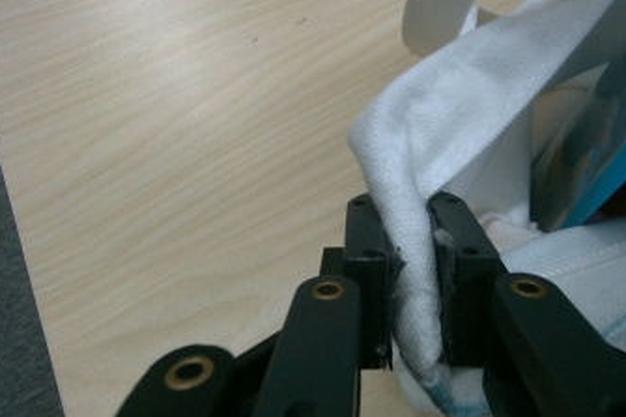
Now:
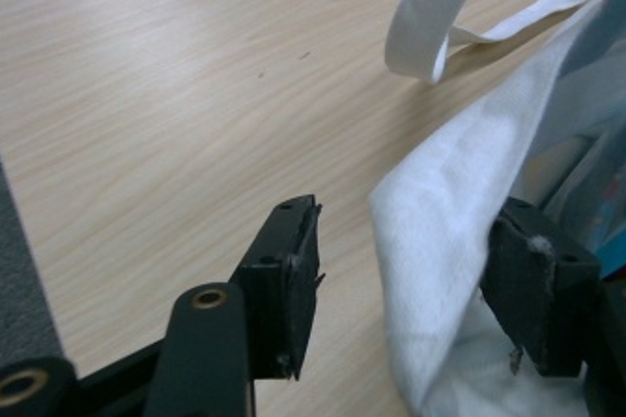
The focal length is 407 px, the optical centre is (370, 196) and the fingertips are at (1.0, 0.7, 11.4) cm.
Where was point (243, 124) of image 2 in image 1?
[235, 85]
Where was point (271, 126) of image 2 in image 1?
[263, 87]
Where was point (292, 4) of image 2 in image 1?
out of view
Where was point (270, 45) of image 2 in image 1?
[266, 11]
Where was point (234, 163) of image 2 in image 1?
[223, 123]
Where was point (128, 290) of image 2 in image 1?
[105, 244]
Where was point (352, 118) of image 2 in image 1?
[346, 82]
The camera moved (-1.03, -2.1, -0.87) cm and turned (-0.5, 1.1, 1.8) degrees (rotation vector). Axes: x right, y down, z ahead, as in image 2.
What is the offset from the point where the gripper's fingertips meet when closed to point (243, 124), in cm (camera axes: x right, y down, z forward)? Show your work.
Same point in image 1: (235, 85)
Lens distortion: small
With the camera's turn undone = (235, 85) rotated by (0.5, -1.1, -1.8) degrees = (222, 85)
Parallax in y = 85 − 124 = -39 px
Pixels from centre = 85 − 196 = -111 px
Depth = (focal length × move down − pixels from centre × move ahead) / parallax = (407 × (-2.1) − (-111) × (-0.87)) / (-39) = (-854.7 − 96.57) / (-39) = -951.27 / (-39) = 24.4 cm
Right of the camera = (x − centre x) × depth / focal length = (243 − 370) × 24.4 / 407 = -7.6 cm
Down from the camera = (y − centre y) × depth / focal length = (124 − 196) × 24.4 / 407 = -4.3 cm
Offset = (right, down, depth) − fingertips = (-7.6, -4.3, 24.4) − (1.0, 0.7, 11.4) = (-8.6, -5.0, 13.0) cm
Between the fingers? no
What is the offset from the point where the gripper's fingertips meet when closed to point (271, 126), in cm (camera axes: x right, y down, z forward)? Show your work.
Same point in image 1: (263, 87)
Lens distortion: small
With the camera's turn undone = (263, 87) rotated by (0.5, -1.1, -1.8) degrees = (251, 86)
Parallax in y = 86 − 126 = -40 px
Pixels from centre = 86 − 196 = -110 px
Depth = (focal length × move down − pixels from centre × move ahead) / parallax = (407 × (-2.1) − (-110) × (-0.87)) / (-40) = (-854.7 − 95.7) / (-40) = -950.4 / (-40) = 23.8 cm
Right of the camera = (x − centre x) × depth / focal length = (271 − 370) × 23.8 / 407 = -5.8 cm
Down from the camera = (y − centre y) × depth / focal length = (126 − 196) × 23.8 / 407 = -4.1 cm
Offset = (right, down, depth) − fingertips = (-5.8, -4.1, 23.8) − (1.0, 0.7, 11.4) = (-6.8, -4.8, 12.4) cm
Between the fingers? no
